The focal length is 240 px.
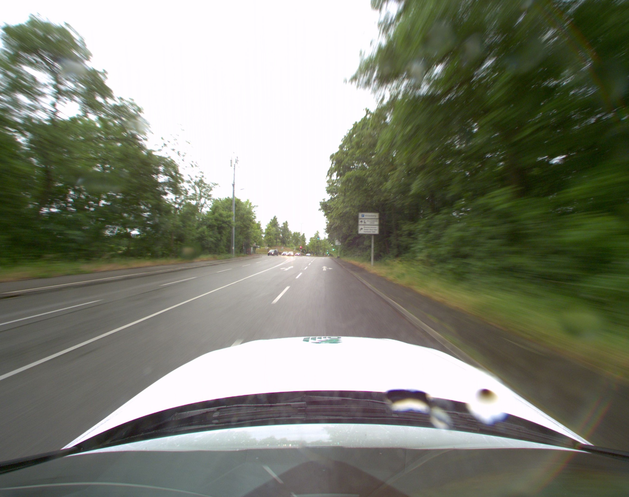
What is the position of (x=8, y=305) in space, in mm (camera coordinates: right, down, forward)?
(-8840, 1655, 6710)

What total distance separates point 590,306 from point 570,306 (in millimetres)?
281

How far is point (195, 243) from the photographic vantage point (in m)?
32.3

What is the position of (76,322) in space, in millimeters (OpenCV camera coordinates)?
(-5186, 1584, 5030)

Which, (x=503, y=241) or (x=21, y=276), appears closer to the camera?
(x=503, y=241)

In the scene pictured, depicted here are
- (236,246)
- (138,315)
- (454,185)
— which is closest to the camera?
(138,315)

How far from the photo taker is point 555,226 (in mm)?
4354

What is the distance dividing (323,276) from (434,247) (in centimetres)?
580

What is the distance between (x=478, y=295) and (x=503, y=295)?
1.37 ft

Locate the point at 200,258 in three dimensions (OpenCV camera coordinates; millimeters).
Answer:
(-13998, 1358, 27698)

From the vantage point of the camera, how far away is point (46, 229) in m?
15.2

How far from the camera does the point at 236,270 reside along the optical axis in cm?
1747

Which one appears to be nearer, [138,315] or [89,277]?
[138,315]

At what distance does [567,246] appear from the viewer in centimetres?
404

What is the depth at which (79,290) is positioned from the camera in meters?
9.21

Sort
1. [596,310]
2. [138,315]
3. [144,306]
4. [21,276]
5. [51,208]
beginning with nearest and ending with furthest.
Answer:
[596,310] → [138,315] → [144,306] → [21,276] → [51,208]

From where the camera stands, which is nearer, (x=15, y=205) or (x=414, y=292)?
(x=414, y=292)

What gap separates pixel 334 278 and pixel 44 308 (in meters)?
10.2

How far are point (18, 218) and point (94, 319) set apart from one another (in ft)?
44.4

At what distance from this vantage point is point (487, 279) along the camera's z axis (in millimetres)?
5823

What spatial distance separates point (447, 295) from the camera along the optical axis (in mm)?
6157

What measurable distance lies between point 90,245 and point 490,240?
22.7m

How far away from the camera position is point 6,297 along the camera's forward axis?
7620mm
